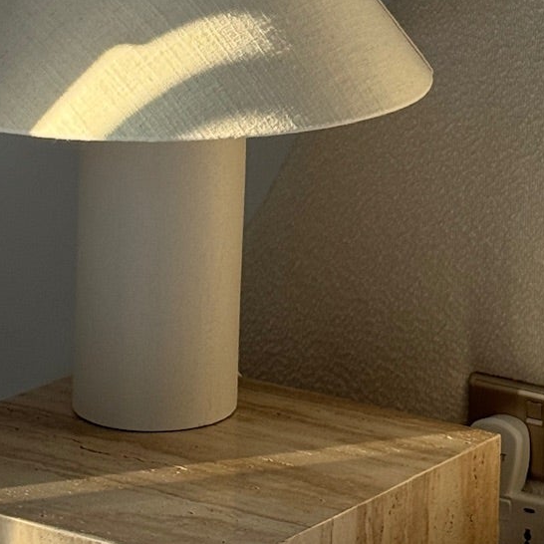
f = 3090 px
The cylindrical lamp base has a width of 0.12 m.
A string stretched from the cylindrical lamp base at x=158, y=281 to the table lamp at x=163, y=98 would measure 0.19 m.
The table lamp at x=163, y=98 lies at roughly 2.15 m from the camera.
From where the picture was taken, the cylindrical lamp base is about 2.28 m away.
